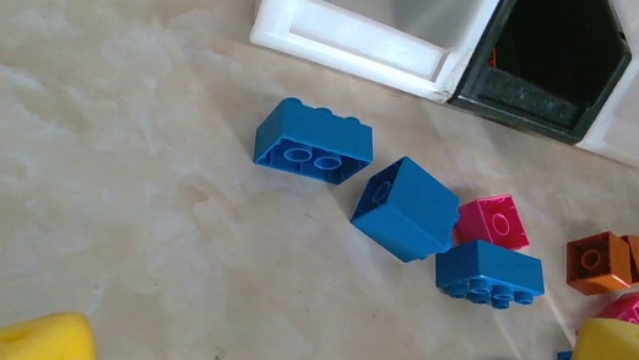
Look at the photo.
In pixel coordinates, is x of the blue lego near x=304, y=141 minus x of the blue brick near x=405, y=210 positive or negative? Return JSON. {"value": "negative"}
If someone said the blue brick near x=405, y=210 is to the right of the blue lego near x=304, y=141 in this photo, would they be wrong? Return JSON. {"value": "no"}
If the image is revealed gradually from the bottom up, which of the blue brick near x=405, y=210 or the blue lego near x=304, y=141 appears last? Return JSON. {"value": "the blue lego"}
